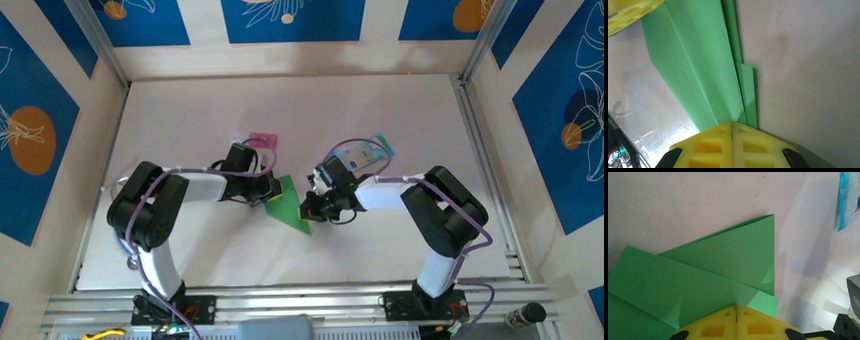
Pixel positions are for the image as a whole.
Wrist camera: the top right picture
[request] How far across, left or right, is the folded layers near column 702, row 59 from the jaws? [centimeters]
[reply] left: 1.8 centimeters
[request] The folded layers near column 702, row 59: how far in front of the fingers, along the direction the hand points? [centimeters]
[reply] around 1.8 centimeters
